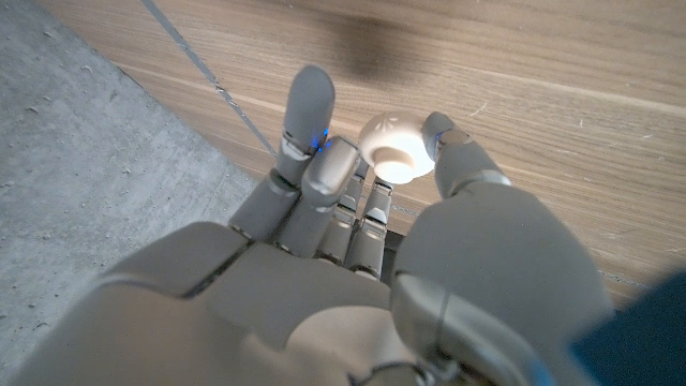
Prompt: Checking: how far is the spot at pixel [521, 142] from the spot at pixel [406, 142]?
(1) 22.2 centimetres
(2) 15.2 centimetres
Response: (2)

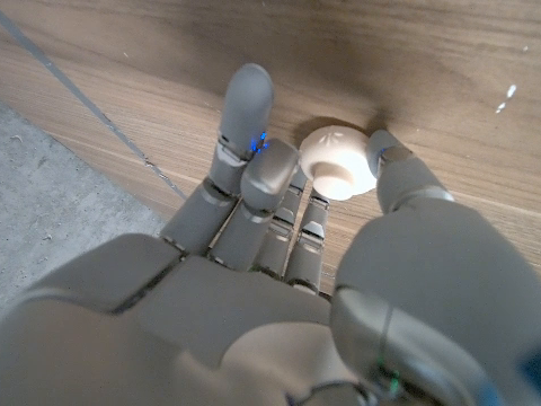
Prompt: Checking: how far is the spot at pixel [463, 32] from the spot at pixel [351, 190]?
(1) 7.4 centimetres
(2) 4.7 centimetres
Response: (1)

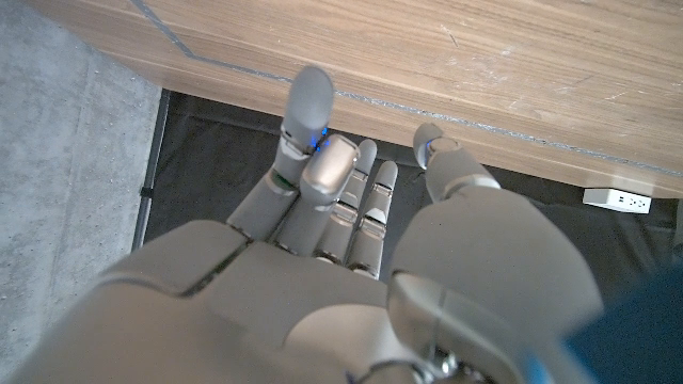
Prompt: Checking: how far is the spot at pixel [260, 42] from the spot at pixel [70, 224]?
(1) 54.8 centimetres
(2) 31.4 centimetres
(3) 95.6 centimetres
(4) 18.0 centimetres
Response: (1)

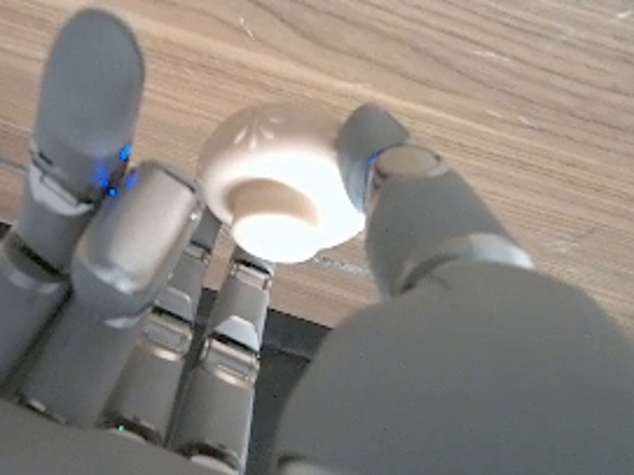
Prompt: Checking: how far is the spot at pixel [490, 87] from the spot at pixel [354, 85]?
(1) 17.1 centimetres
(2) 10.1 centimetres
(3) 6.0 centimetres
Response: (3)

